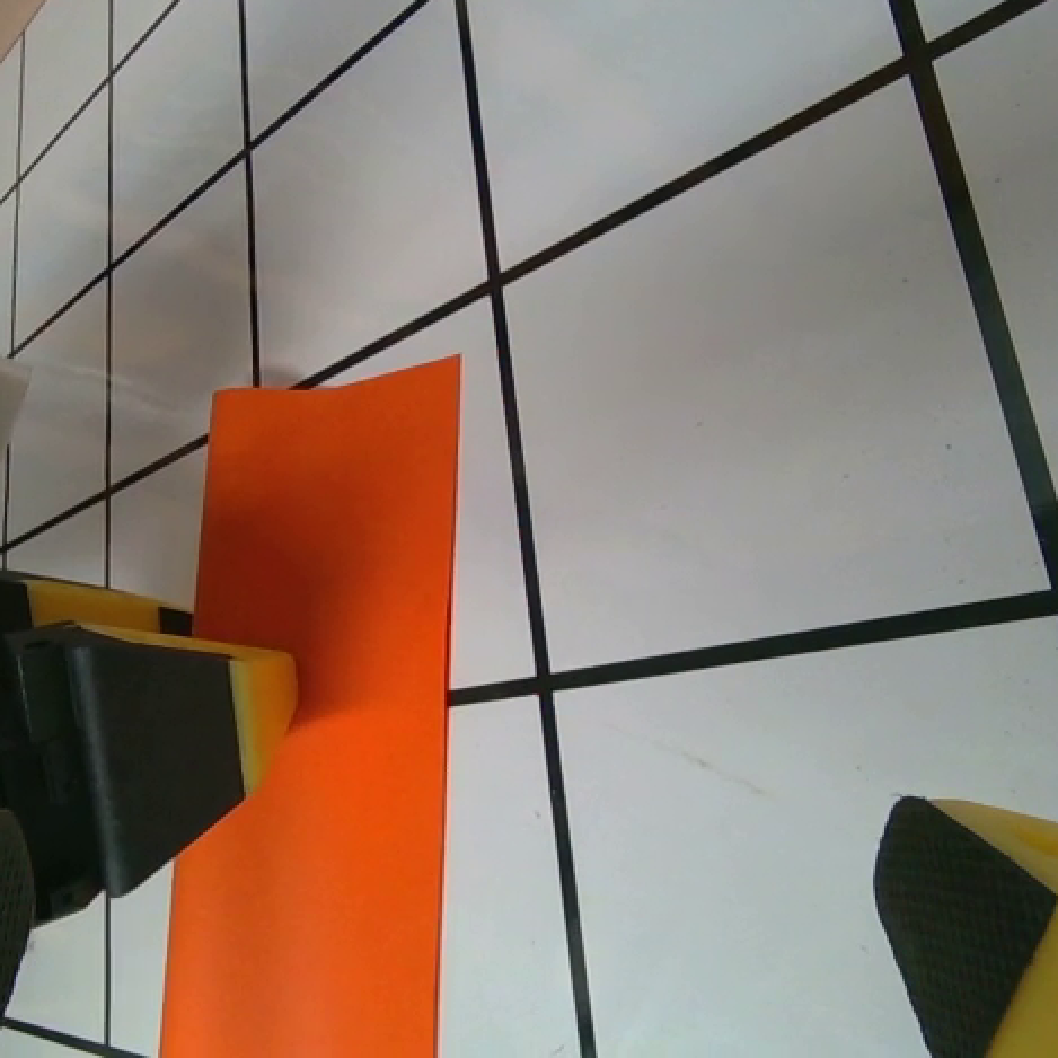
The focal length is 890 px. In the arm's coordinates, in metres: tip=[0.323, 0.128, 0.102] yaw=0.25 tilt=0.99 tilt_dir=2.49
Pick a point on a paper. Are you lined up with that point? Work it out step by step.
Paper: at (332, 718)
Where the gripper would land if lowered straight down: (804, 808)
Offset right in the picture ≈ -0.126 m
Offset up in the picture ≈ 0.021 m
Picture right, in the arm's axes = (cos(yaw), sin(yaw)) = (cos(0.25), sin(0.25)) = (0.969, 0.247)
Picture up, in the arm's axes = (-sin(yaw), cos(yaw)) = (-0.247, 0.969)
Move = offset right × picture right + offset up × picture up = -0.126 × (0.969, 0.247) + 0.021 × (-0.247, 0.969) = (-0.127, -0.011) m
Target = tip + move = (0.323, 0.128) + (-0.127, -0.011) = (0.196, 0.117) m
Length of the move = √((-0.127)² + (-0.011)²) = 0.127 m
Lined up (within 0.02 m)? 0.127 ≥ 0.02, so no
